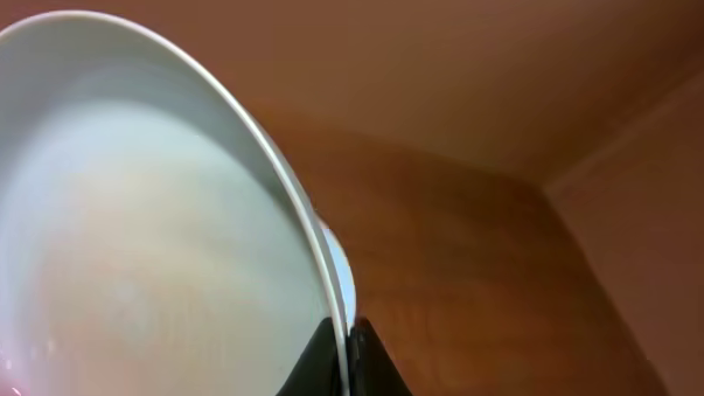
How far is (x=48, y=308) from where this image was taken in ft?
0.43

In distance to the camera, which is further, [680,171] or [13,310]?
[680,171]

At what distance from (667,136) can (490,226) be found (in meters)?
0.38

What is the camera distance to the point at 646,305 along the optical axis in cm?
67.3

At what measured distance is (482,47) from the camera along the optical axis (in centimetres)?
53.6

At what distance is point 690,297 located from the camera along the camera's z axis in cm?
62.9

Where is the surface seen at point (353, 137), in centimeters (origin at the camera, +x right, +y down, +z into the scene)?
(0.2, -9.7, 60.3)

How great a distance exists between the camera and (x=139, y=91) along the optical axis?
0.356ft

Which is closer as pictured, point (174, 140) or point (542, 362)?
point (174, 140)

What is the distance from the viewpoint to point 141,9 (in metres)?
0.40

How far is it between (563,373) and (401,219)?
0.995ft

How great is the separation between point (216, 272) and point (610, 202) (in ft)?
2.77

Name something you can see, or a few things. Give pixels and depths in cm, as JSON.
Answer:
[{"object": "pale plate", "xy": [127, 221], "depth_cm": 12.0}]

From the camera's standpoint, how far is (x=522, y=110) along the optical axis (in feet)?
2.17

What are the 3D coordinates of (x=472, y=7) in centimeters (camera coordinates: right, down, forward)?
(15.4, -24.4, 48.3)

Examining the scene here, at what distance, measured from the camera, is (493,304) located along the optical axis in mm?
531

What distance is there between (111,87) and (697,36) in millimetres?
824

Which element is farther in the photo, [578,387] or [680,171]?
[680,171]
